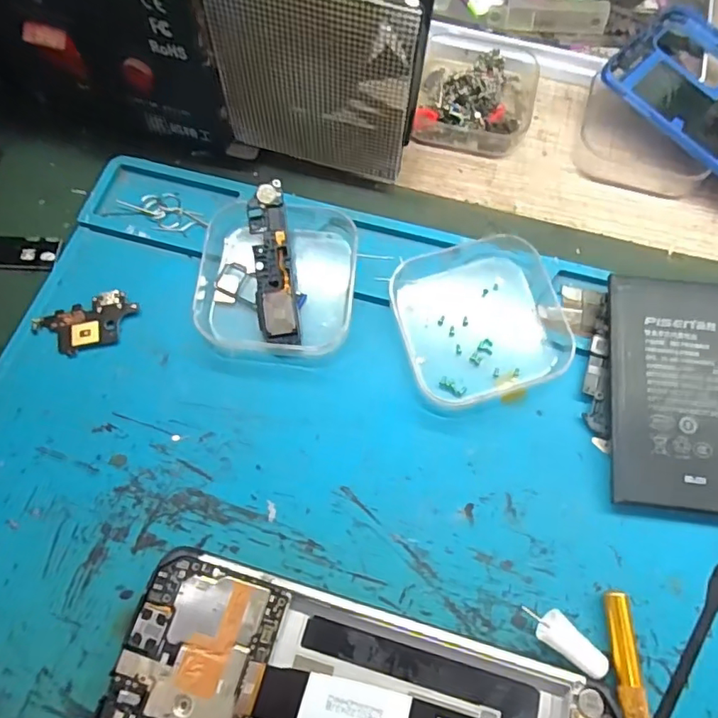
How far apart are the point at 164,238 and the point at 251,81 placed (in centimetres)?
7.5

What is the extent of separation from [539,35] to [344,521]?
27.6 centimetres

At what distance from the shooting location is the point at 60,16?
0.661 feet

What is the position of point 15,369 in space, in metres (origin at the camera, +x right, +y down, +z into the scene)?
(-0.136, 0.004, 0.212)

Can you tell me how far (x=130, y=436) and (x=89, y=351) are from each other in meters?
0.041

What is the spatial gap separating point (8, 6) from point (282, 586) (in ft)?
0.777

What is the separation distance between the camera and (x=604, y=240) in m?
0.246

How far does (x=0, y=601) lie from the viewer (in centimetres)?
18.2

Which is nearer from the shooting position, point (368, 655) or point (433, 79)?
point (368, 655)

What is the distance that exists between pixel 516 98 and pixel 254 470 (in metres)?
0.228

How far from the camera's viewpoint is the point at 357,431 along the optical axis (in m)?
0.207

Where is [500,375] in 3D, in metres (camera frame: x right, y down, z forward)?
(0.057, 0.007, 0.214)

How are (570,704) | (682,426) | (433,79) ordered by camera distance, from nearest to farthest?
1. (570,704)
2. (682,426)
3. (433,79)

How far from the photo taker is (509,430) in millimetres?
209

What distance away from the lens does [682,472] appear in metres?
0.194

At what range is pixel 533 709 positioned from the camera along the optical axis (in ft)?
0.561

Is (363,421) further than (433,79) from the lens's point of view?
No

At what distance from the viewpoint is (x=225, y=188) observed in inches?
9.74

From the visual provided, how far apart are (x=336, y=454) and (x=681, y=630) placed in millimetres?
133

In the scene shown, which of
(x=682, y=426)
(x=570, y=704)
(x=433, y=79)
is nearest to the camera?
(x=570, y=704)

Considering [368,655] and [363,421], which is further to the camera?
[363,421]

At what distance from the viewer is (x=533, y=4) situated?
0.944 feet

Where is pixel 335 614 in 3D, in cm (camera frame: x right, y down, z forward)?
(-0.8, 8.6, 18.1)
